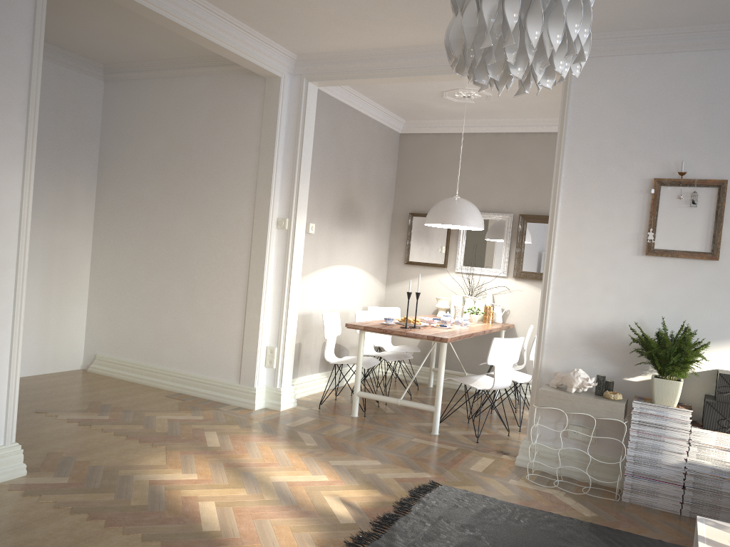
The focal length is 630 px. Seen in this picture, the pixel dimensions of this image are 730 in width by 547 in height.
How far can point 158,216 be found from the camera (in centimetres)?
549

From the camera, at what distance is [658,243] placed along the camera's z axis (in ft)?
12.6

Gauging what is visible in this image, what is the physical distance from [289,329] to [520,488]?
2209 millimetres

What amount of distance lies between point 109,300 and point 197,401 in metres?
1.43

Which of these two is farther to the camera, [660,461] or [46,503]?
[660,461]

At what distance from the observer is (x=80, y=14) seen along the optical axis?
4.43m

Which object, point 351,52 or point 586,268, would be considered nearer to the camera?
point 586,268

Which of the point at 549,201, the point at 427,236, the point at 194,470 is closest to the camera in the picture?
the point at 194,470

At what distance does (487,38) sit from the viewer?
4.72ft

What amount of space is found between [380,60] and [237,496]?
3.15m

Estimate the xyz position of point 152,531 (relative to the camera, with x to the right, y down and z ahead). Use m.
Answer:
(-0.92, 1.08, 2.75)

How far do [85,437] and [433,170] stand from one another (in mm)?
4326

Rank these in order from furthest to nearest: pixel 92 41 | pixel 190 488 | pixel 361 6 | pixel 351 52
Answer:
1. pixel 92 41
2. pixel 351 52
3. pixel 361 6
4. pixel 190 488

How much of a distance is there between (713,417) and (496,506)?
1.29 metres

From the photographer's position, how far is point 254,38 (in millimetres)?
4475

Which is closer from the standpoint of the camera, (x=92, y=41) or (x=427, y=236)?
(x=92, y=41)

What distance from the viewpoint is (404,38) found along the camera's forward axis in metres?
4.31

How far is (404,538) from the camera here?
290 cm

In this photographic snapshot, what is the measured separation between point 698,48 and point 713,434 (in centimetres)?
223

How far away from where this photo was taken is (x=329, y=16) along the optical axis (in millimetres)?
4027

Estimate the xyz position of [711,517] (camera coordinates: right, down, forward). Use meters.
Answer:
(1.90, 1.28, 3.46)

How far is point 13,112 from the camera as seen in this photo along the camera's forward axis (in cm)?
304

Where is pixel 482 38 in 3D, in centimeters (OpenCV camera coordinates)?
(28, -58, 151)
